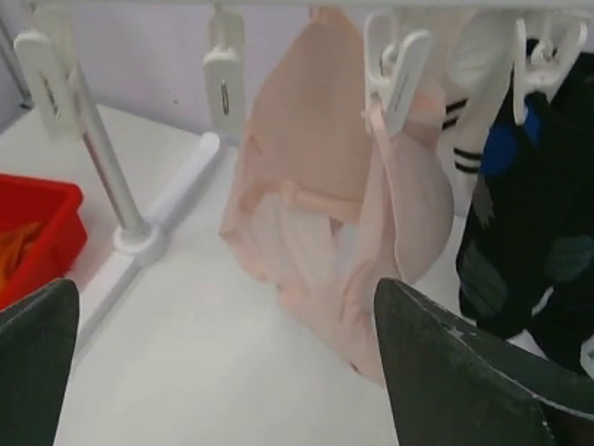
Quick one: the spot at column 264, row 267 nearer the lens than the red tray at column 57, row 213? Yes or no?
Yes.
